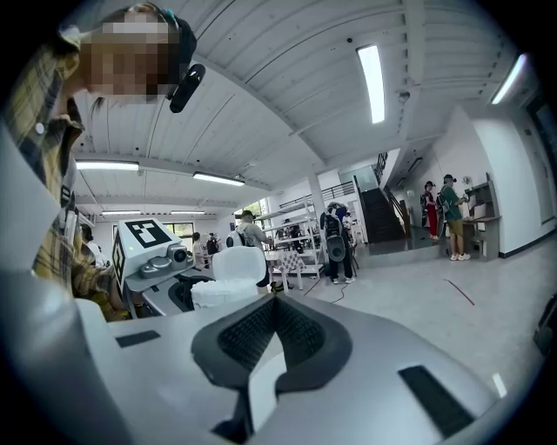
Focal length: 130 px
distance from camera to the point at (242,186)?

approx. 375.2 centimeters

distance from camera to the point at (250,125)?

approx. 167.7 centimeters

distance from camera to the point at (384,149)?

approx. 217.0 centimeters

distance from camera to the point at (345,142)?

approx. 236.5 centimeters

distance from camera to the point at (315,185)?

approx. 321.9 centimeters

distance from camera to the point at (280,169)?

approx. 324.1 centimeters

